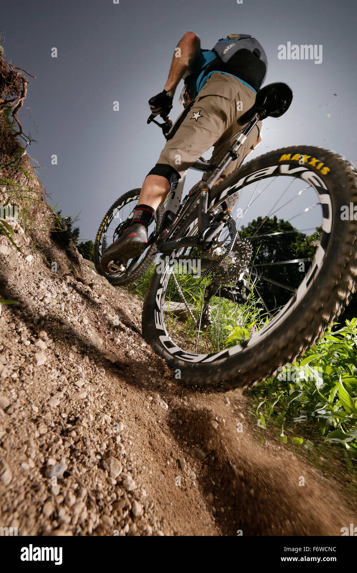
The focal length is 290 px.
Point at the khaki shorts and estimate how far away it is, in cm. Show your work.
Location: (211, 124)
Endpoints: (172, 167), (245, 85)
Size in pixels = sqrt((245 - 172)**2 + (167 - 85)**2) = 110 px
True size ~ 44.8 cm
Distance = focal length * true size / size in pixels = 290 * 44.8 / 110 = 118.1 cm
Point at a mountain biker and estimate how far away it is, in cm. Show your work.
Location: (195, 126)
Endpoints: (109, 272), (246, 35)
Size in pixels = sqrt((246 - 109)**2 + (272 - 35)**2) = 274 px
True size ~ 115.2 cm
Distance = focal length * true size / size in pixels = 290 * 115.2 / 274 = 121.9 cm
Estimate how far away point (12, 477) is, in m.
0.586
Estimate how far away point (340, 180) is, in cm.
82.3
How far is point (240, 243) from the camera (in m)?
1.304
